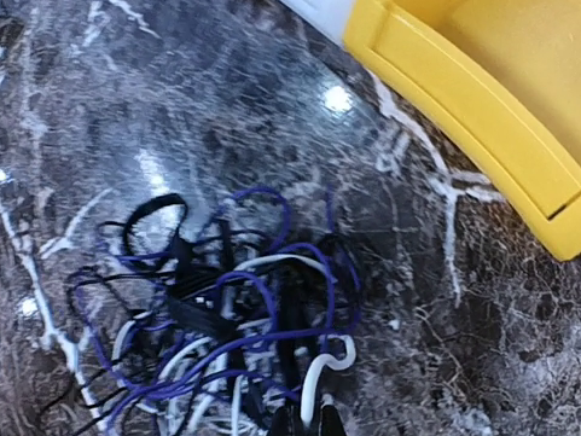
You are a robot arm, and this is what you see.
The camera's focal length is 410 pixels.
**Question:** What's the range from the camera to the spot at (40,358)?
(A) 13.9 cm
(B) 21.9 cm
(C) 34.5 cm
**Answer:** B

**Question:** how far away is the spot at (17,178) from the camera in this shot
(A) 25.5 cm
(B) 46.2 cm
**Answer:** A

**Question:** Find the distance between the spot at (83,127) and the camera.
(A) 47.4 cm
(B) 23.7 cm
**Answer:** B

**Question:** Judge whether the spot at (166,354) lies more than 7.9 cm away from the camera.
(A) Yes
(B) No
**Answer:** A

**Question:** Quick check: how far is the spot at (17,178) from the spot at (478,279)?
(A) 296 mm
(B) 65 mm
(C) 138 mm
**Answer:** A

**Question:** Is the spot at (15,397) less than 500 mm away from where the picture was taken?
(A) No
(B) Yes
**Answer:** B

